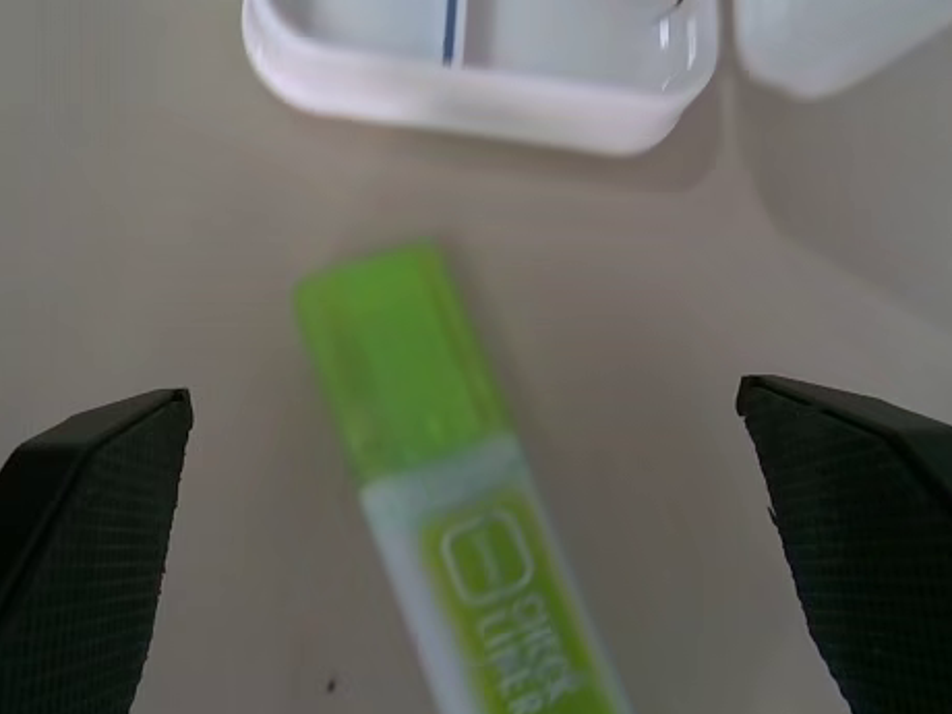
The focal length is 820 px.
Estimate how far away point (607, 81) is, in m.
0.17
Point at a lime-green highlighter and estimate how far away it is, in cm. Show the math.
Pixel: (530, 702)
Edges: (396, 594), (549, 530)
Apparent span = √((549 − 396)² + (594 − 530)²) = 166 px
Real span ≈ 2.7 cm
Depth = focal length × real span / apparent span = 820 × 2.7 / 166 = 13.3 cm
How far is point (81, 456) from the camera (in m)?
0.07
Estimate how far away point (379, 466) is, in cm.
13.2
